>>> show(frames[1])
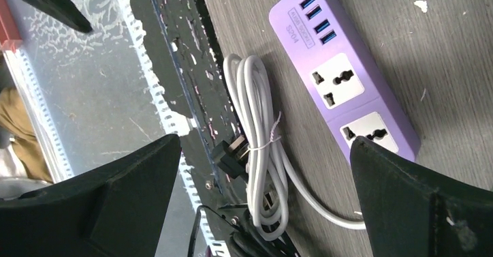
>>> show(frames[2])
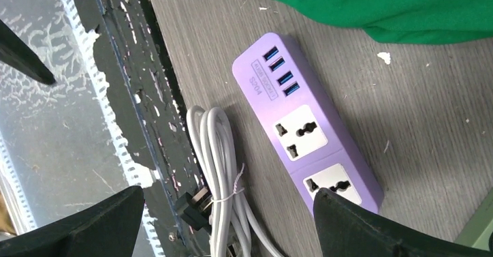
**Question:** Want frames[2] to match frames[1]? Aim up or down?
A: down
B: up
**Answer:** A: down

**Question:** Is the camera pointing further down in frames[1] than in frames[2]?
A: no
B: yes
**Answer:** B: yes

